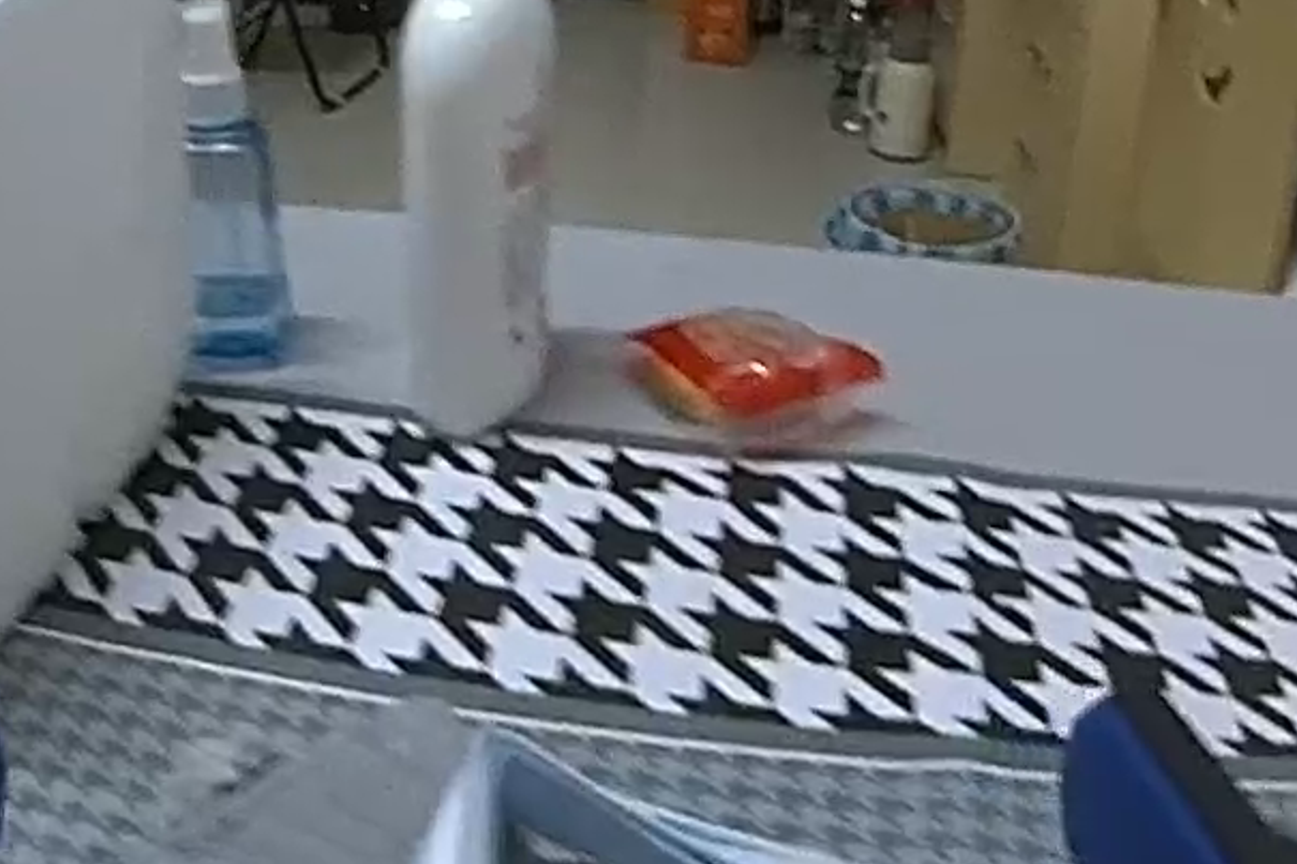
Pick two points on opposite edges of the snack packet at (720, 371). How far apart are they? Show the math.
Physical size ~ 8.3 cm
Endpoints: (631, 371), (882, 371)
Size in the image = 882 - 631 = 251 px
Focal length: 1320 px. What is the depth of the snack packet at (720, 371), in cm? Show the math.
Distance from the camera = focal length * physical size / size in the image = 1320 * 8.3 / 251 = 43.6 cm
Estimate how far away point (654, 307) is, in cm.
49.5
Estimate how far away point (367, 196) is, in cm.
251.7
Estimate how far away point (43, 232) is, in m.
0.319
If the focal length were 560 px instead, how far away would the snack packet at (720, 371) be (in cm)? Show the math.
Distance from the camera = focal length * physical size / size in the image = 560 * 8.3 / 251 = 18.5 cm
